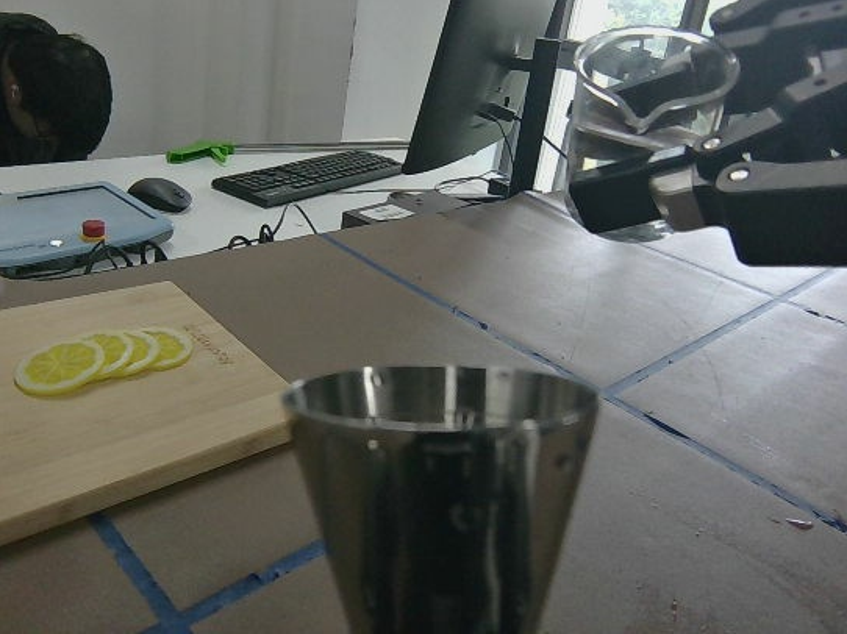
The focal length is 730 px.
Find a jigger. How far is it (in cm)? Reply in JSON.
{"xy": [441, 469], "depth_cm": 9.3}
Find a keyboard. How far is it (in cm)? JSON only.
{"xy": [268, 188], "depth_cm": 128.7}
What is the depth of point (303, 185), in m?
1.331
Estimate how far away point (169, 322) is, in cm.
59.5
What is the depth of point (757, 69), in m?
0.220
